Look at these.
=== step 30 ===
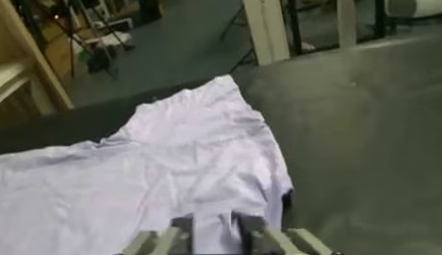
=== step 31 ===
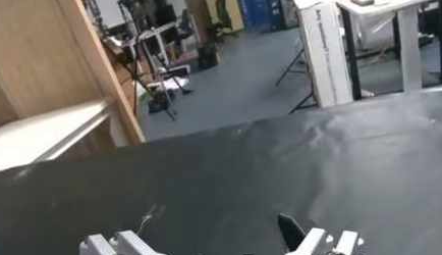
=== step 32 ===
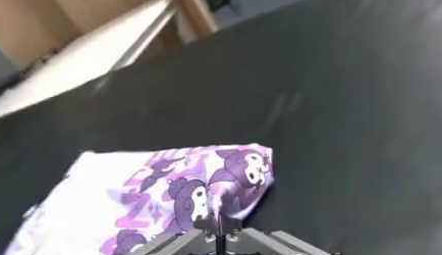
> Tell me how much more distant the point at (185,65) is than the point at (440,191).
about 34.6 cm
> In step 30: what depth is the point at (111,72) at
about 352.3 cm
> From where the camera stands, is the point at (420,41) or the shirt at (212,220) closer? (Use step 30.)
the shirt at (212,220)
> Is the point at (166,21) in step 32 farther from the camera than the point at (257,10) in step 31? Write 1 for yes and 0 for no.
0
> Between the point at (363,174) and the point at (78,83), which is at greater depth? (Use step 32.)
the point at (78,83)
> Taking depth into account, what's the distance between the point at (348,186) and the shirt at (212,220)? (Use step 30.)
about 11.8 cm
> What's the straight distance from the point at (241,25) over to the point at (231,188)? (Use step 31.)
about 640.2 cm
